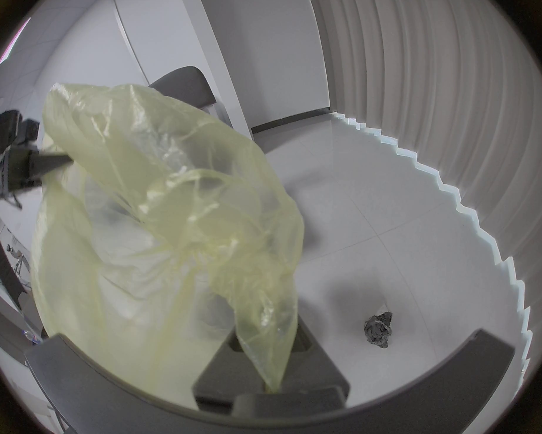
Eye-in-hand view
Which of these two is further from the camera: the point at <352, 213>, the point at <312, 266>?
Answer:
The point at <352, 213>.
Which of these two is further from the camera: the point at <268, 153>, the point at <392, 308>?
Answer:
The point at <268, 153>.
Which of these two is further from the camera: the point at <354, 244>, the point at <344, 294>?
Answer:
The point at <354, 244>.
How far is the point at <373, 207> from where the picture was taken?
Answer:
About 0.711 metres.
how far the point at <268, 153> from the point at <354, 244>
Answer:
About 1.093 metres.
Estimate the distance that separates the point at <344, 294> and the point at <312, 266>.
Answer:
About 0.171 metres.
